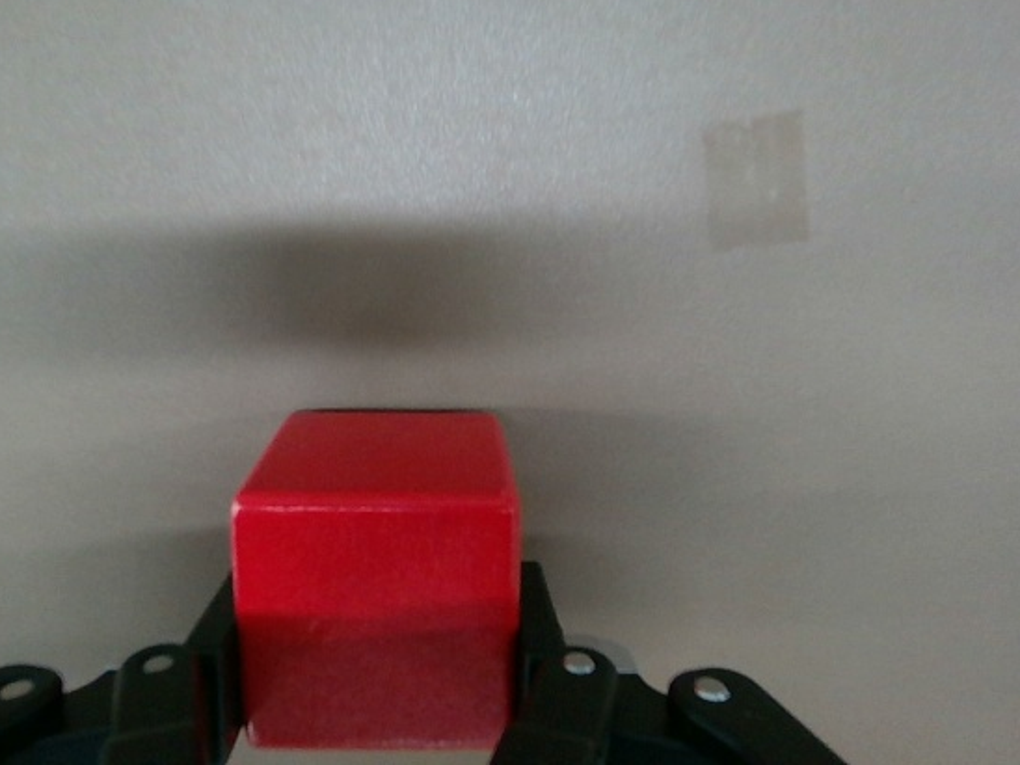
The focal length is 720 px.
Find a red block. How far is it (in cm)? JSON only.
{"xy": [375, 518], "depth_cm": 12.2}
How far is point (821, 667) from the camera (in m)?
0.186
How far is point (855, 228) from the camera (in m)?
0.165
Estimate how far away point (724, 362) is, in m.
0.170
